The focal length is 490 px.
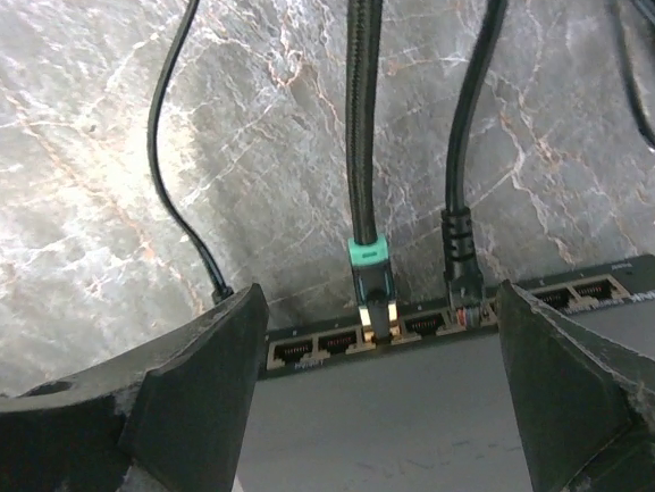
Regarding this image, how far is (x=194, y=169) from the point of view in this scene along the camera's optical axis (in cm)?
15.0

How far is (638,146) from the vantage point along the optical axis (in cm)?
14.6

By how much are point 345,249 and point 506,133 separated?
0.063m

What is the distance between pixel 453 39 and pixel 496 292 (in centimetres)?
8.6

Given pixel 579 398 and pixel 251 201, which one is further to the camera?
pixel 251 201

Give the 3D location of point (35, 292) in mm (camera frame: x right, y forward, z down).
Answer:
(-92, 167, 15)

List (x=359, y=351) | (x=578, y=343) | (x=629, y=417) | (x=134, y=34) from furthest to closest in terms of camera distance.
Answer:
(x=359, y=351) → (x=134, y=34) → (x=578, y=343) → (x=629, y=417)

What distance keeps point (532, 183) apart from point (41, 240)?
0.504ft

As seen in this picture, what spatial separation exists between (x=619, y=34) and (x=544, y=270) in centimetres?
7.9

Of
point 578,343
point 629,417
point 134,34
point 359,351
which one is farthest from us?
point 359,351

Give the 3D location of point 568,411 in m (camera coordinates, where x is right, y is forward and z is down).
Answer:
(0.045, 0.088, 0.031)

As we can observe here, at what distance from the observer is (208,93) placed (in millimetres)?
140

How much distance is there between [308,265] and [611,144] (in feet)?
0.345

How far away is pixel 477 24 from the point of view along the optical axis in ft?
0.430

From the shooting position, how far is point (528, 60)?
0.443 feet

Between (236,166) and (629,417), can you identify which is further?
(236,166)

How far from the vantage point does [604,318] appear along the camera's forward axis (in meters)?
0.145

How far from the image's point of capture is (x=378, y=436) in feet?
0.540

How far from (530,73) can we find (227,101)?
0.287 feet

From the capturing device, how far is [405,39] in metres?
0.133

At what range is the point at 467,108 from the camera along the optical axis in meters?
0.130

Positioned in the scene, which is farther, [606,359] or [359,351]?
[359,351]

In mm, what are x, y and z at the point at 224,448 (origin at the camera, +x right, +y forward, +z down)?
(-23, 114, 45)
